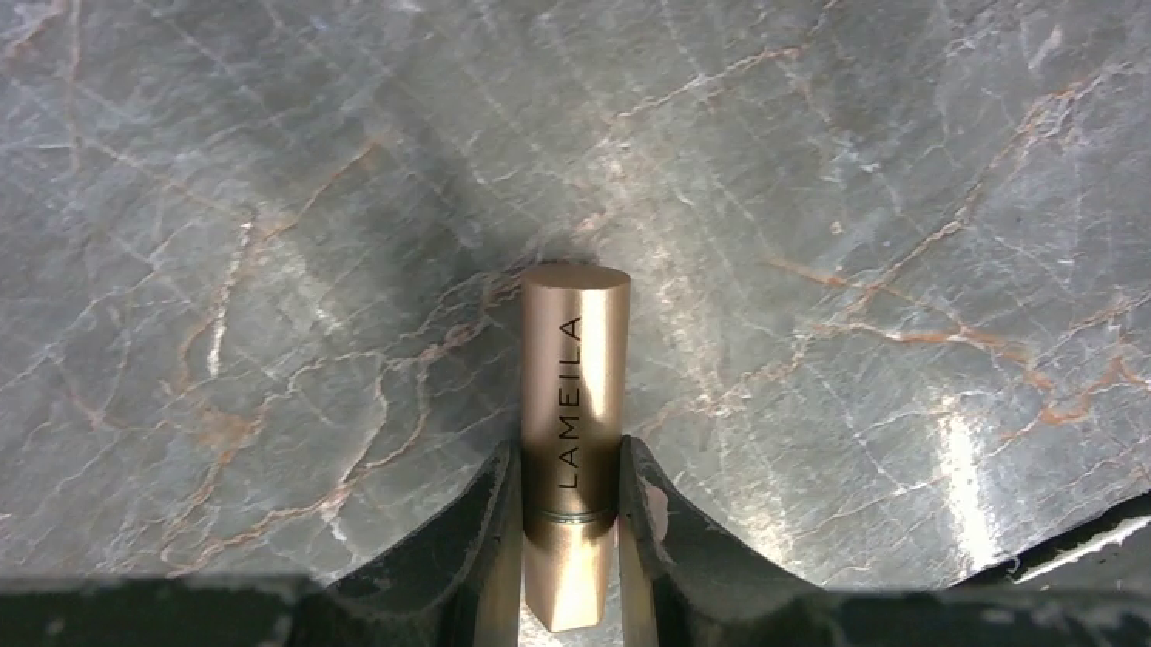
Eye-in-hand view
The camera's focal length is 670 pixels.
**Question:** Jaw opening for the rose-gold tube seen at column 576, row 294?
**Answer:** 1.9 cm

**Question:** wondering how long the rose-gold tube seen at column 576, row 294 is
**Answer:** 7.7 cm

